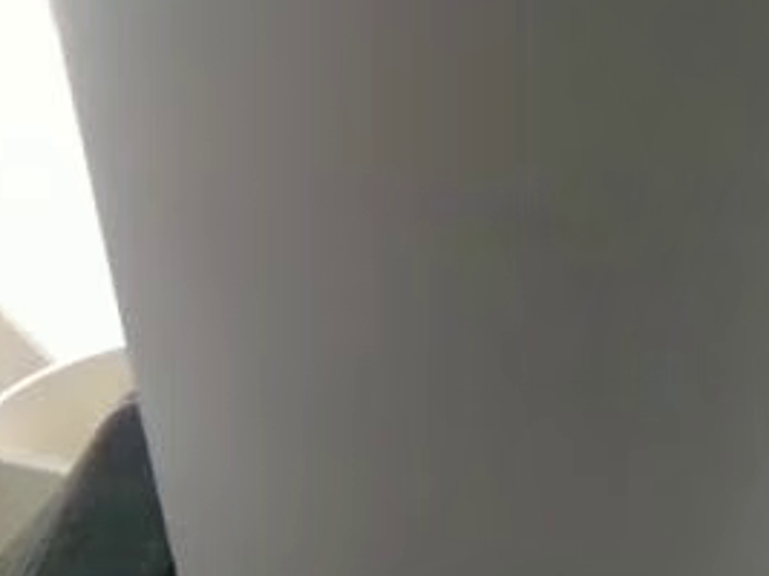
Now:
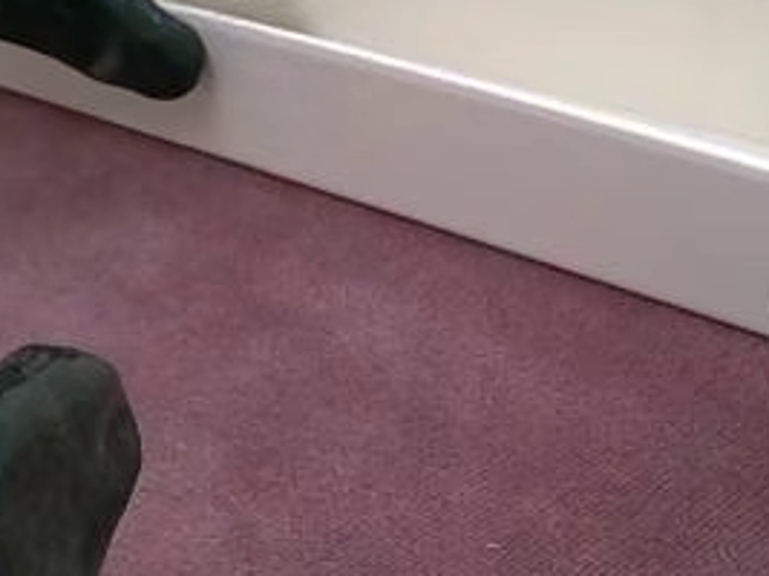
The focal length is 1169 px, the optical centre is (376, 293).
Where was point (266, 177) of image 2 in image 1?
out of view
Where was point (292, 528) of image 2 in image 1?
out of view
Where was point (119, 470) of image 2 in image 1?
on the gripper
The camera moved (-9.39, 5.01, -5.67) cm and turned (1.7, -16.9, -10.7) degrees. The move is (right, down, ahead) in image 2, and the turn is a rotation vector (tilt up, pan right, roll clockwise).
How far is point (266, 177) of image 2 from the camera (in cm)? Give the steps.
In image 1: out of view, so can't triangulate
Depth ≈ 27.5 cm
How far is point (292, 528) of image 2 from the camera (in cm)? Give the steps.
In image 1: out of view, so can't triangulate
Depth ≈ 20.1 cm
